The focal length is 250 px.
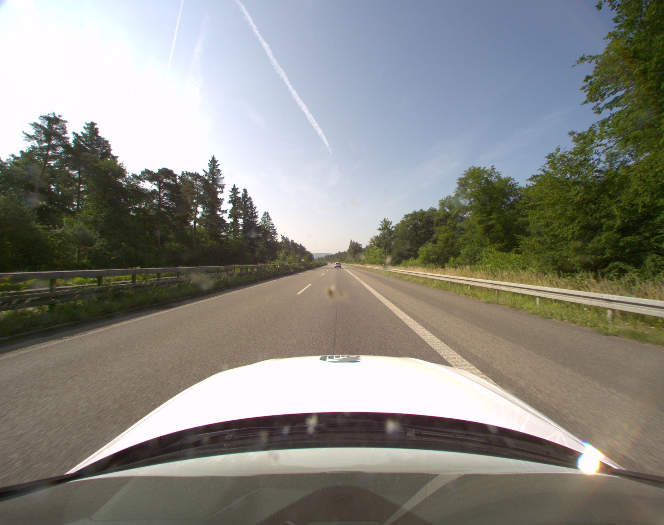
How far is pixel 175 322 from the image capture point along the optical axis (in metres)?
6.62

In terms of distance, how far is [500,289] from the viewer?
9.23 metres

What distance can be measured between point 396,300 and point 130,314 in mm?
9220

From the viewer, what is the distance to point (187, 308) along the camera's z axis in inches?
353

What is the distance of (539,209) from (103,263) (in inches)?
2062

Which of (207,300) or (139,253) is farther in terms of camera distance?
(139,253)

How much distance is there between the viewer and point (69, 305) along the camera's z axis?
6.60 meters

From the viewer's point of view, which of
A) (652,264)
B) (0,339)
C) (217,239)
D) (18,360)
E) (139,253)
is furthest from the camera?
(217,239)

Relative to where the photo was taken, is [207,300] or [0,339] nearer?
[0,339]

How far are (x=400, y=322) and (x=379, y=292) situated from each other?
6466 millimetres

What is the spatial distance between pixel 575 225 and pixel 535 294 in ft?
44.5

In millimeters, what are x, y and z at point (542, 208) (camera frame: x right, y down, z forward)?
(16691, -4187, 20176)

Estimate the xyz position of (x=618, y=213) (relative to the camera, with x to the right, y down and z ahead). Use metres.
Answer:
(17.11, -2.85, 15.09)

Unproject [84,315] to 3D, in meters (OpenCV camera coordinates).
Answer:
(-6.64, 1.43, 6.55)

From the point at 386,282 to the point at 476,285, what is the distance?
8418 mm

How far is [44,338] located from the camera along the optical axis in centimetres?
548

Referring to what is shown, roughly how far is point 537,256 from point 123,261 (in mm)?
50122

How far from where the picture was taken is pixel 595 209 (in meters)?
18.0

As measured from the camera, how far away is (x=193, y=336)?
5.30 metres

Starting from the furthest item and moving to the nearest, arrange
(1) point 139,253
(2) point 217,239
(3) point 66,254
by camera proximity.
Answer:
(2) point 217,239 > (1) point 139,253 > (3) point 66,254

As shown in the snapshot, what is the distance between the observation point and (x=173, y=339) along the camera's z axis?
5145 millimetres

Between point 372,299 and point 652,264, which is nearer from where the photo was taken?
point 372,299

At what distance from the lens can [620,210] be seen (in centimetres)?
1541
